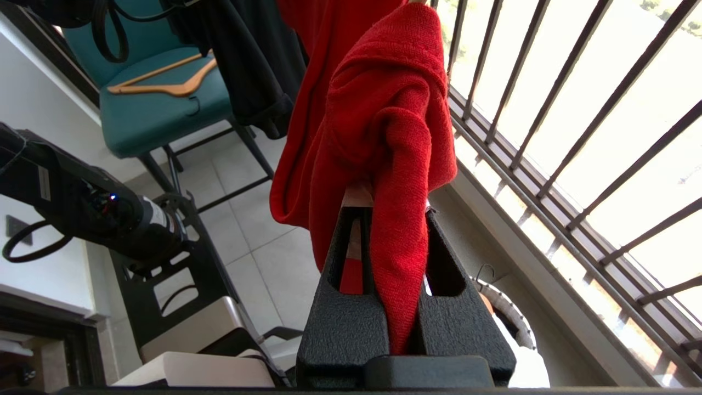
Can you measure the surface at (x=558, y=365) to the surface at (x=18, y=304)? Approximately 171.0 centimetres.
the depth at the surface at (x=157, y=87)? Approximately 110.6 centimetres.
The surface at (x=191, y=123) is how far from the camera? Approximately 107.8 centimetres.
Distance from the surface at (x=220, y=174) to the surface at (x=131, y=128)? Approximately 61.6 centimetres.
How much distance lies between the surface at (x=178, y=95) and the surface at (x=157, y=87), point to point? Approximately 8.9 centimetres.
